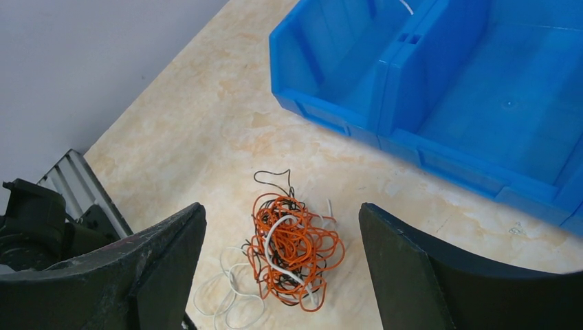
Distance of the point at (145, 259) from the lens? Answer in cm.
8.6 cm
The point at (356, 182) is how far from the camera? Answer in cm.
33.1 cm
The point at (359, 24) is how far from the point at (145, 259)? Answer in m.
0.431 m
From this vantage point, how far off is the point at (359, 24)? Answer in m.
0.422 m
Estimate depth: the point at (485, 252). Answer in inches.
9.9 in
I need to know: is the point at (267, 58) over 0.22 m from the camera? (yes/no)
yes
